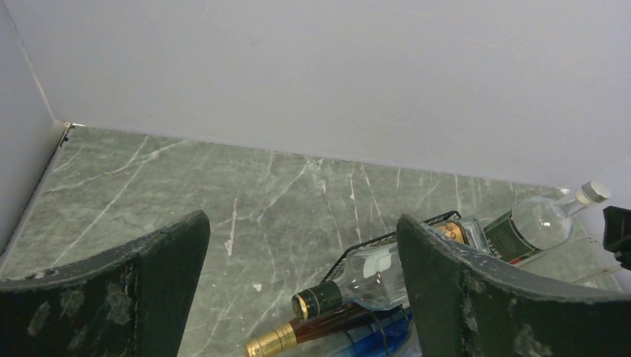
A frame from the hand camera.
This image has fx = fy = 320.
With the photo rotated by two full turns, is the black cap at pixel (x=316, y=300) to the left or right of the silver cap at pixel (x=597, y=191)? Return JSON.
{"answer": "left"}
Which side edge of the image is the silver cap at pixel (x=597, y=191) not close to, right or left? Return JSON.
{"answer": "left"}
